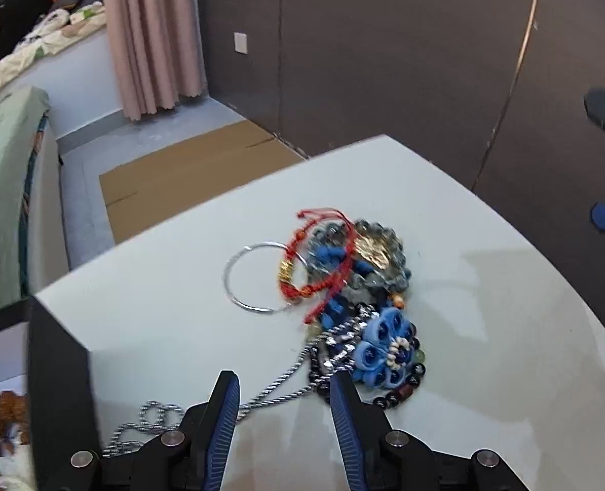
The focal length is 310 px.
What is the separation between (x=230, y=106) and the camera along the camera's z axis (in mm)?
1399

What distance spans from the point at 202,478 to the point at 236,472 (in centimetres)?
7.6

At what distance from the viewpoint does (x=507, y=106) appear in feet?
1.484

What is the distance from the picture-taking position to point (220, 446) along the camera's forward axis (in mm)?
71

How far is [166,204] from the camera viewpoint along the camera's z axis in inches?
35.92

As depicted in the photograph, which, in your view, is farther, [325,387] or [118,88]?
[118,88]

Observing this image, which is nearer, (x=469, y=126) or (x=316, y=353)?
(x=316, y=353)

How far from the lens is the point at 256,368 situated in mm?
146

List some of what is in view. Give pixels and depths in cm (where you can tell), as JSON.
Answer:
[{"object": "white table", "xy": [508, 352], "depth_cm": 15.6}, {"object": "open black box", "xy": [59, 393], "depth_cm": 9.1}, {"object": "silver bangle", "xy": [259, 276]}, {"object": "twisted silver chain", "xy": [280, 393]}]

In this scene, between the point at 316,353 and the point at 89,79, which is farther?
the point at 89,79

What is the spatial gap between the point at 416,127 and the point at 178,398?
2.366 ft

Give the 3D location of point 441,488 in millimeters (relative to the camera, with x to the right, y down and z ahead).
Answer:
(37, 60, 56)

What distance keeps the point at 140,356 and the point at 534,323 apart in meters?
0.253

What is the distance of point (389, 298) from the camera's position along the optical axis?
6.47 inches

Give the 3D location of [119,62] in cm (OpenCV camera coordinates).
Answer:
(-75.7, -84.6, 102.0)

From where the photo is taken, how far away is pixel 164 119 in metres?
1.374

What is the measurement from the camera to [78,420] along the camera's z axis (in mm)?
97

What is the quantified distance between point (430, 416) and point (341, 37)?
2.826 ft
